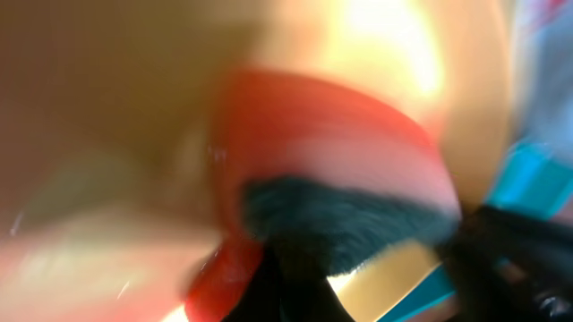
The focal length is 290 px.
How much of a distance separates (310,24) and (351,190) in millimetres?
51

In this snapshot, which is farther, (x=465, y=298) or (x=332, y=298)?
(x=465, y=298)

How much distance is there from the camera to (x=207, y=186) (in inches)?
3.15

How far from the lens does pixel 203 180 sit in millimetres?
78

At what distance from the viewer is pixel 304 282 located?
0.070 metres

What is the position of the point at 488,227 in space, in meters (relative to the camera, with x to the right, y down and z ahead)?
(0.068, 0.023, 0.098)

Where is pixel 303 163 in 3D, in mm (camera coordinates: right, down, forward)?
(4, 0, 85)

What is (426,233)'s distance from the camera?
0.351ft

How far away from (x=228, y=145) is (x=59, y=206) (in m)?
0.041

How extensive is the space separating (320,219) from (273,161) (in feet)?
0.087

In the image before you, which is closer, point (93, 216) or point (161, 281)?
point (93, 216)

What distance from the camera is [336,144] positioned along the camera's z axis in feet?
0.283

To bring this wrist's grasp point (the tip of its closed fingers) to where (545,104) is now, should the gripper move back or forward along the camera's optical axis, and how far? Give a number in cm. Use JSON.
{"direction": "forward", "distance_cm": 2.8}

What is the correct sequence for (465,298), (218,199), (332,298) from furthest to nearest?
(465,298) > (218,199) > (332,298)

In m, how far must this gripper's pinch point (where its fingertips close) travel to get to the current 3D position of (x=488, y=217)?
0.074

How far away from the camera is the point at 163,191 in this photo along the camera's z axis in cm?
7.6

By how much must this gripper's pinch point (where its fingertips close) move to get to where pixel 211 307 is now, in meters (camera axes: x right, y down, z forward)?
(-0.027, 0.019, 0.010)

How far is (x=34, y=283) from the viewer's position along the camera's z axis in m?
0.075

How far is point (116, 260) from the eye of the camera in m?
0.083

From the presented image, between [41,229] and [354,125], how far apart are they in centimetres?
8.4

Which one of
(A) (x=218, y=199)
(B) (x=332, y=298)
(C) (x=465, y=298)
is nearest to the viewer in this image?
(B) (x=332, y=298)

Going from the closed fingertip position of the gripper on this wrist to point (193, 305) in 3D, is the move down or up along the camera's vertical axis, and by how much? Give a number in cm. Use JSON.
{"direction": "down", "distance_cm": 1.9}

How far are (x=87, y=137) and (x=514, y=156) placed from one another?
171 millimetres

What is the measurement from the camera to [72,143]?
60mm

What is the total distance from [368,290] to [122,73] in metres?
0.152

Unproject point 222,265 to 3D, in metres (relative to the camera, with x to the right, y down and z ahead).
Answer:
(-0.022, 0.036, 0.099)

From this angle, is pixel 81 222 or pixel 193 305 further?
pixel 193 305
